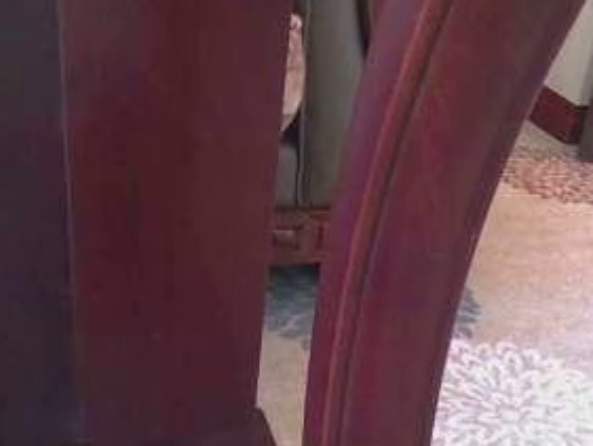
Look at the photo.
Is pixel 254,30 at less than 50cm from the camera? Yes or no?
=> No.
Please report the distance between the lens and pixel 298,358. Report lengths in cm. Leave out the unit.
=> 109.4
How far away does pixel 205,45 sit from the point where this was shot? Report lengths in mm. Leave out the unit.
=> 690
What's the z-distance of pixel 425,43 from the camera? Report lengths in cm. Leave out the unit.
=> 32.1
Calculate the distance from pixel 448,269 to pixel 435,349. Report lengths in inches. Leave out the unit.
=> 1.9
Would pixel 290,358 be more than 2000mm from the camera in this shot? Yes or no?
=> No.
